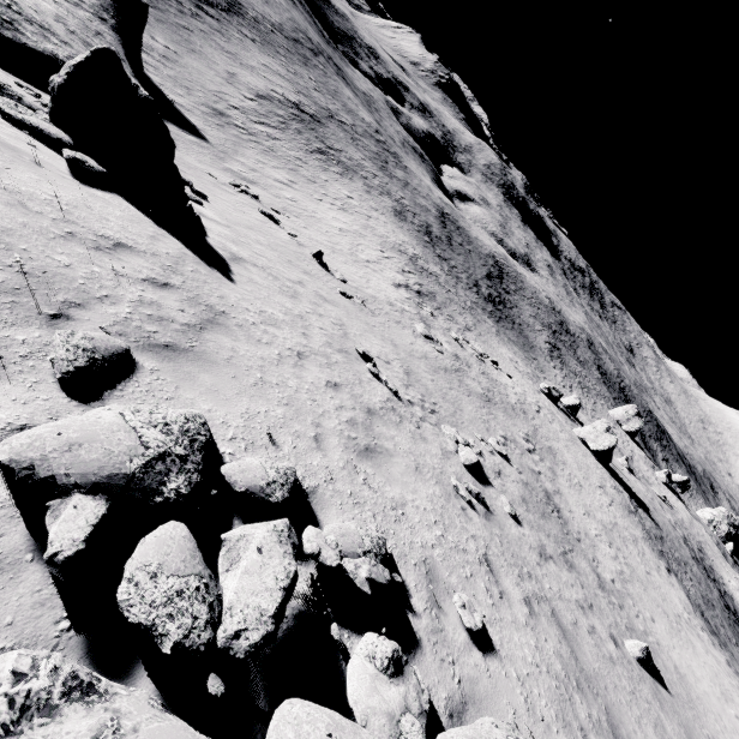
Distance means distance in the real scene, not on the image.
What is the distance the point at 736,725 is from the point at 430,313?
2395 centimetres

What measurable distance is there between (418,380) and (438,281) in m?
29.6

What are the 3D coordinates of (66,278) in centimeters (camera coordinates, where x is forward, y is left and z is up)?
(553, 437, 131)

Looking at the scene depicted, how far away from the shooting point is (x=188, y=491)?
12.8ft

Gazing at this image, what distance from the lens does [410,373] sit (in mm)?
15005

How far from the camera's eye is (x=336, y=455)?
689 centimetres

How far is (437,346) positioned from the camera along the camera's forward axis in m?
22.5

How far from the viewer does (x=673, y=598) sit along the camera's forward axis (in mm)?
17756

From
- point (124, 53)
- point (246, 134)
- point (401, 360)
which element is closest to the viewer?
point (401, 360)

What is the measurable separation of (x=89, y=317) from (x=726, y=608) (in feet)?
149

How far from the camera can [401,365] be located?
14.9 m

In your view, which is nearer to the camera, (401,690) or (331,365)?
(401,690)

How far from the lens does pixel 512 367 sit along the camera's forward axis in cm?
3891

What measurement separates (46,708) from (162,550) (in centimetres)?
120

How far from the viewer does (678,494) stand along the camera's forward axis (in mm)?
67641

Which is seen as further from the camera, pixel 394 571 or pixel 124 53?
pixel 124 53

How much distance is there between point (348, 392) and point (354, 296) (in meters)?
9.97

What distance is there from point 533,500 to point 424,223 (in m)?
52.3

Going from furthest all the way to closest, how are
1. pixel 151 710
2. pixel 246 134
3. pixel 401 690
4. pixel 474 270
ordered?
pixel 474 270
pixel 246 134
pixel 401 690
pixel 151 710

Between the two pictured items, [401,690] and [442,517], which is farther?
[442,517]

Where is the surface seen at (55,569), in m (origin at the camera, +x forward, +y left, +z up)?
(3.01, 2.45, -1.56)

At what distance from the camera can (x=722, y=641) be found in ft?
66.3

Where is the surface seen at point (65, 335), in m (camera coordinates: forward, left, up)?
(4.54, 3.60, 0.41)
